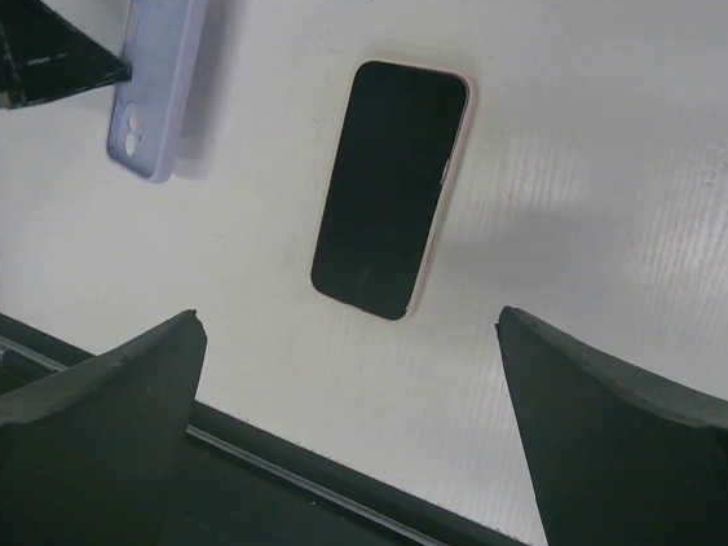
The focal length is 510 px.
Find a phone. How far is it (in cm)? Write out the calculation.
Position in the image: (404, 113)
Edge pixels: (361, 308), (416, 68)
Span in pixels = √((416 − 361)² + (308 − 68)²) = 246 px
True span ≈ 14.4 cm
Distance = focal length × true span / span in pixels = 510 × 14.4 / 246 = 29.9 cm
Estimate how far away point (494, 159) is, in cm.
27.9
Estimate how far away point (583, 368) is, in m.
0.096
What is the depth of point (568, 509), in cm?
10.1
